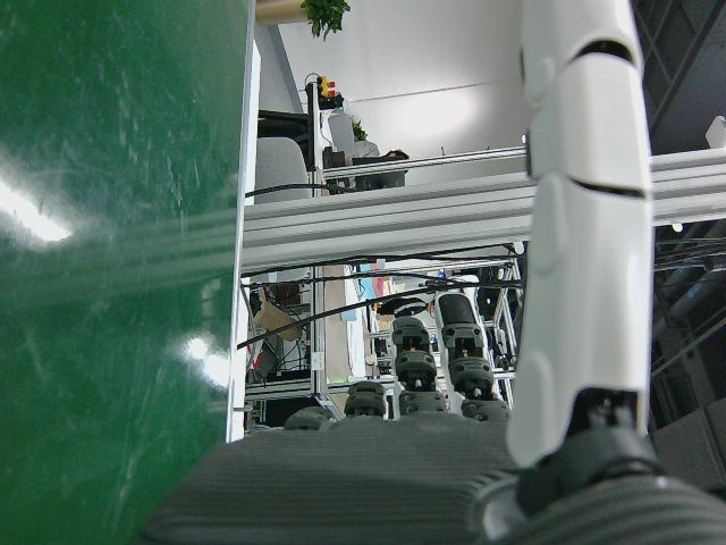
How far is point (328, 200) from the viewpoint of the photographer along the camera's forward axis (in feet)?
1.692

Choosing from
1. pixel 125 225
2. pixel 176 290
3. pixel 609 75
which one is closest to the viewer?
pixel 609 75

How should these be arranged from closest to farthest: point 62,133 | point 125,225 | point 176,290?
point 62,133
point 125,225
point 176,290

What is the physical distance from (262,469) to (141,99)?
17.9cm

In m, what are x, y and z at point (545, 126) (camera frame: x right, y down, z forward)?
(0.030, -0.025, 0.089)

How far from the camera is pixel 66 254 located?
0.158 m

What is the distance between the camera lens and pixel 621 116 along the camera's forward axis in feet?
0.268

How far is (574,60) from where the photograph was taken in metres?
0.087

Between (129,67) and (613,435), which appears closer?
(613,435)

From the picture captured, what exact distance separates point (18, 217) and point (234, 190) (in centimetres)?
20.6

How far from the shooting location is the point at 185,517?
0.076 m

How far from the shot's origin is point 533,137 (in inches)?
3.59

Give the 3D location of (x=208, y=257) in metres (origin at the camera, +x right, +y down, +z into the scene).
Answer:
(-0.083, -0.010, 0.281)

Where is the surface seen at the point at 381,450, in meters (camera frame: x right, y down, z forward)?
(0.003, 0.035, 0.105)

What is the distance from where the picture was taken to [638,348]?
66 mm

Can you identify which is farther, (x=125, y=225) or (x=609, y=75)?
(x=125, y=225)

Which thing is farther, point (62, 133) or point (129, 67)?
point (129, 67)

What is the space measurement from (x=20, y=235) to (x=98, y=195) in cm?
4.4

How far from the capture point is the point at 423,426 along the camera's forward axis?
0.107 metres

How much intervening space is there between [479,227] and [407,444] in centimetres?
39.9

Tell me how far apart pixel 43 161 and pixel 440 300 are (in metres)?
0.171

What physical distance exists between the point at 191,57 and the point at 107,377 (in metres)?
0.183

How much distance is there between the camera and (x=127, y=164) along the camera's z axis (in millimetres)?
201
